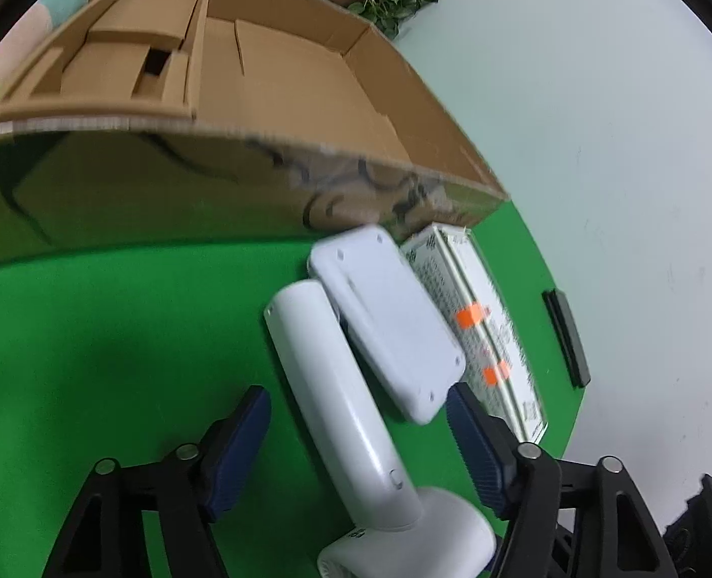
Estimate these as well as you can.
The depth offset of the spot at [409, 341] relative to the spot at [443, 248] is -5 cm.
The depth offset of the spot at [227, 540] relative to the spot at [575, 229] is -47 cm.
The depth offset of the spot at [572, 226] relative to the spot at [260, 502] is 45 cm.
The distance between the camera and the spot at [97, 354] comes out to 9 cm.
